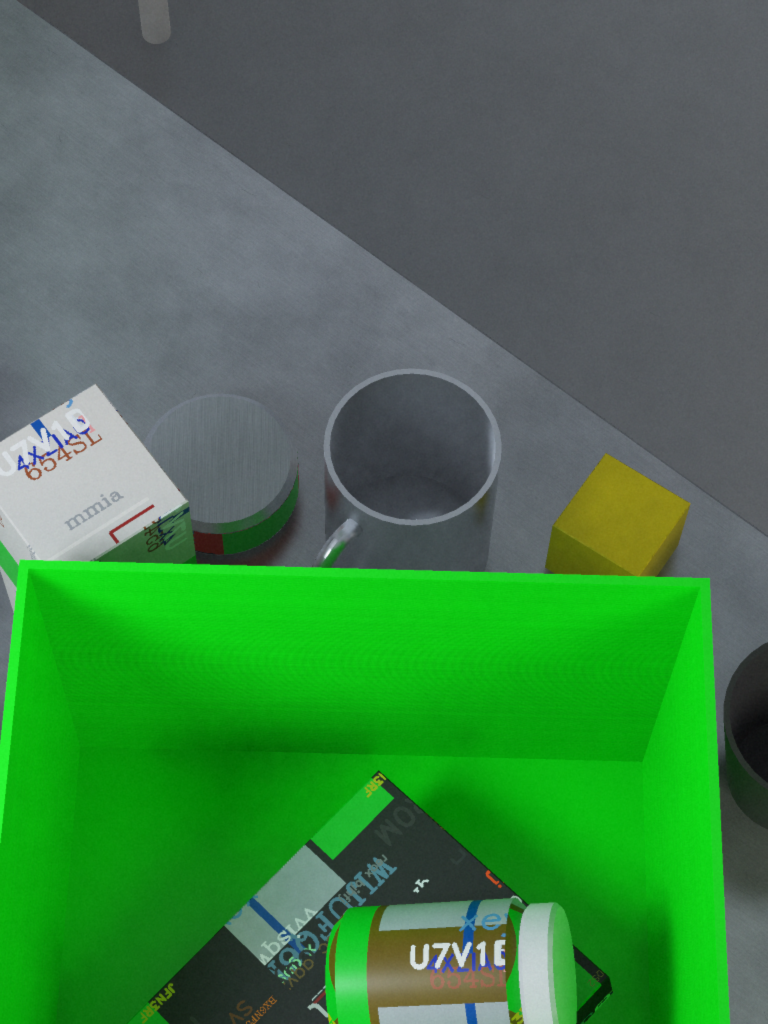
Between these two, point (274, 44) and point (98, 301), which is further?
point (274, 44)

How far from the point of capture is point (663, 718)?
1.105 meters

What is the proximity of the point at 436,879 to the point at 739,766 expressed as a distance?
158 millimetres

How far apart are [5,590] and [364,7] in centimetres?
116.6

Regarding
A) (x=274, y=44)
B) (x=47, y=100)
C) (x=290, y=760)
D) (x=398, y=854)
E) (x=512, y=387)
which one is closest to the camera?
(x=398, y=854)

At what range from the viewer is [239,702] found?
3.691ft

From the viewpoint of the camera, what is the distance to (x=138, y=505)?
3.412 feet

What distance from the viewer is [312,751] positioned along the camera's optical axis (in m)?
1.184

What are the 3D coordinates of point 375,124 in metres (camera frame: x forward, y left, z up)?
(2.183, 0.008, 0.370)

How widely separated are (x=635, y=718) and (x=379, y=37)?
1242mm

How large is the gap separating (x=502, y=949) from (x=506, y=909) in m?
0.023

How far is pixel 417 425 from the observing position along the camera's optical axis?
1.207 metres

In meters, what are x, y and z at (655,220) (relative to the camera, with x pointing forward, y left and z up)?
(2.139, -0.254, 0.273)

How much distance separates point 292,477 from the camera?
1224mm

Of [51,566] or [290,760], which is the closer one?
[51,566]

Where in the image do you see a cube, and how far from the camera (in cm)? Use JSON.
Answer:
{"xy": [617, 525], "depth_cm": 119.2}

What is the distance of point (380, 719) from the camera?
114.1 centimetres

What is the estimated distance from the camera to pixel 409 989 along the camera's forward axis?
39.03 inches
